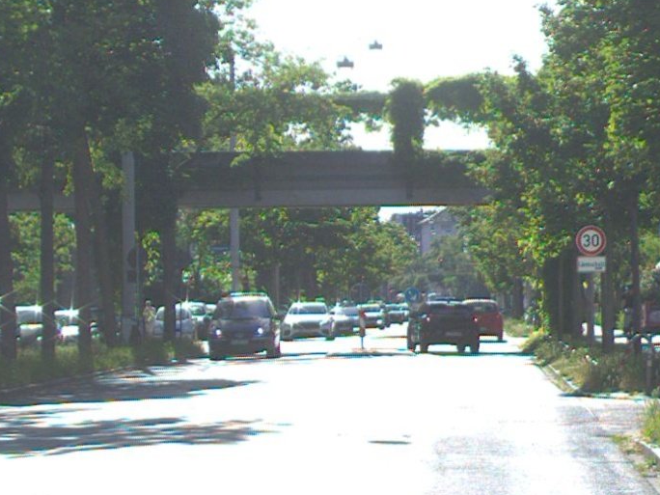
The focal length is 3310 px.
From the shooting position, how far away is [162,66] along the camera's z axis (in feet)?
237

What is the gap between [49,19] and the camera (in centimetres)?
5877

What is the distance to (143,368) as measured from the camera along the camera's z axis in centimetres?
7727

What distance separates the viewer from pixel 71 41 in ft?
223

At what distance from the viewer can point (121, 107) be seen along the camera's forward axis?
2888 inches

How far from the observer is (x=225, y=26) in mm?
72596
